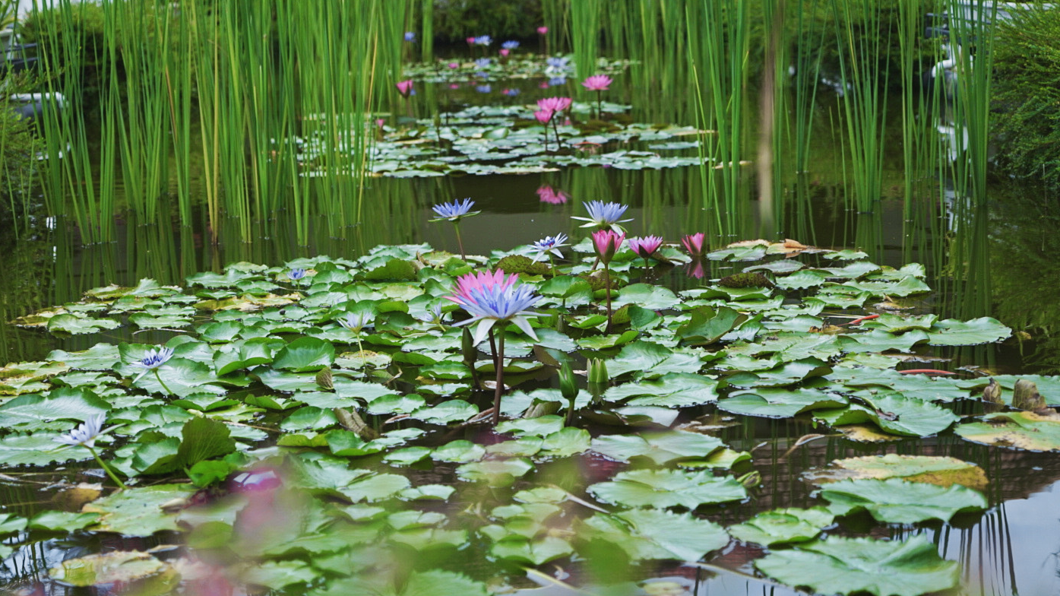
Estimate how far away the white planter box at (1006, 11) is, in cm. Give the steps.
Edge pixels: (949, 7), (1057, 6)
True size ~ 27.1 cm
Apparent size = sqrt((1057 - 949)**2 + (7 - 6)**2) = 108 px
Focal length ~ 1030 px
Depth = focal length * true size / apparent size = 1030 * 27.1 / 108 = 258.5 cm
